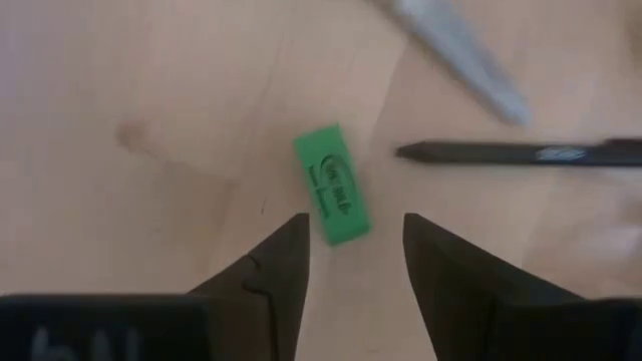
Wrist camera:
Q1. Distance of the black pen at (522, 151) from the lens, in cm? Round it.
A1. 14 cm

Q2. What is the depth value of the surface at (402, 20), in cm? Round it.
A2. 13 cm

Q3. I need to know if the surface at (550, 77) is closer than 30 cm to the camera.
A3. yes

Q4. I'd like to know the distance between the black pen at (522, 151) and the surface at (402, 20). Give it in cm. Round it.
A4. 8 cm

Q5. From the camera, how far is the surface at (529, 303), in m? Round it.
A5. 0.05 m

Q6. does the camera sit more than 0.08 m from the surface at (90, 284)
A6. yes

